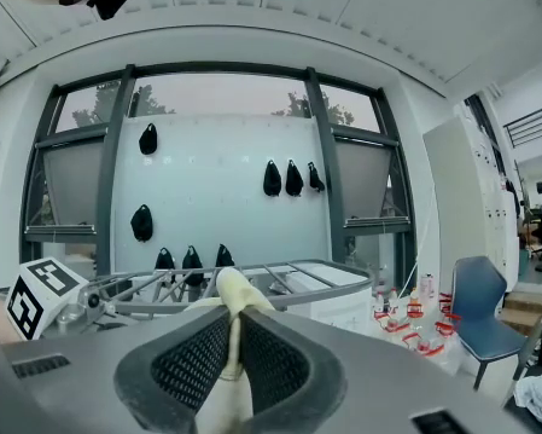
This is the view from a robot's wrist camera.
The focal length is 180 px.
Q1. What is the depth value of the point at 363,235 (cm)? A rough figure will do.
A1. 145 cm

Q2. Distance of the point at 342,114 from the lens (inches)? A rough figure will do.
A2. 67 in

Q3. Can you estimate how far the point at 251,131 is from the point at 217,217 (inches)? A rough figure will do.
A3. 29 in

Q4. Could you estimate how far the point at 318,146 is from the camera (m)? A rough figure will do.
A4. 1.50 m

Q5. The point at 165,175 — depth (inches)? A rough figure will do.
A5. 45 in

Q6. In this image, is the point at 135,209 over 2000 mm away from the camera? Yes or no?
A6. No

